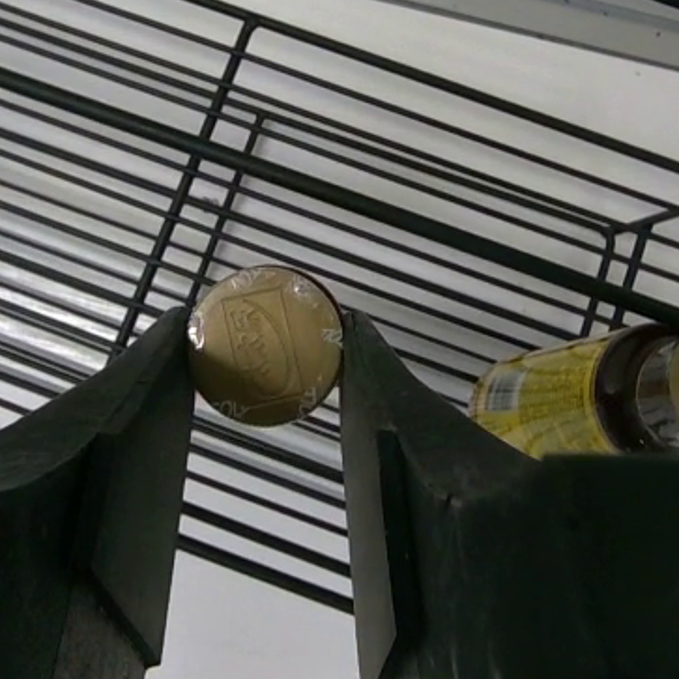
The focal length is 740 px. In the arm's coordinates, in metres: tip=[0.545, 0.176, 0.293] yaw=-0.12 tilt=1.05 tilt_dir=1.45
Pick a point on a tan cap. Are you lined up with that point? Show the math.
Tan cap: at (264, 332)
Going straight down, the gripper lands at: (266, 326)
Gap right in the image ≈ 0.000 m
Gap up in the image ≈ -0.001 m
Image right, in the arm's axes = (cos(yaw), sin(yaw)) = (cos(-0.12), sin(-0.12)) = (0.993, -0.120)
Image up, in the arm's axes = (-sin(yaw), cos(yaw)) = (0.120, 0.993)
Move = gap right · image right + gap up · image up = 0.000 · (0.993, -0.120) + (-0.001) · (0.120, 0.993) = (0.000, -0.001) m
Goal = tip + move = (0.545, 0.176) + (0.000, -0.001) = (0.545, 0.175) m
Length of the move = √(0.000² + (-0.001)²) = 0.001 m
Lined up (within 0.02 m)? 0.001 < 0.02, so yes
